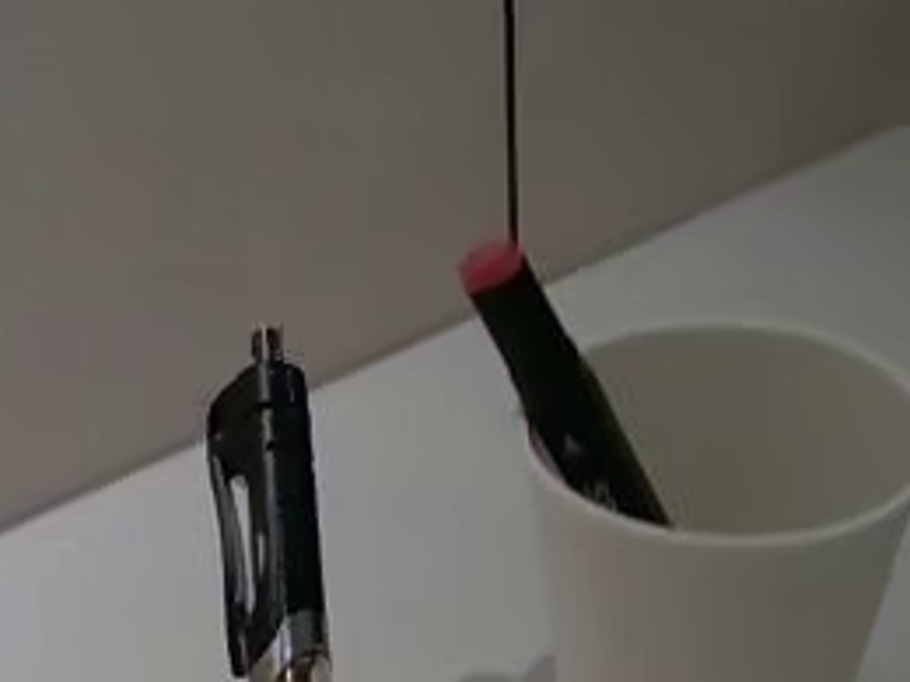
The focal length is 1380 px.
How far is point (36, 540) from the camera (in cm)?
48.6
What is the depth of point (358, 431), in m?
0.522
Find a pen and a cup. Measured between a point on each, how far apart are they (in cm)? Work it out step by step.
Pen: pixel (565, 403), depth ≈ 29.9 cm
Cup: pixel (712, 638), depth ≈ 28.5 cm
Offset across the image ≈ 5.6 cm
Depth offset = 29.9 - 28.5 = 1.4 cm
Straight-line distance = √(offset across the image² + depth offset²) = √(5.6² + 1.4²) = 5.8 cm
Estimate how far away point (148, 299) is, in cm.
49.7
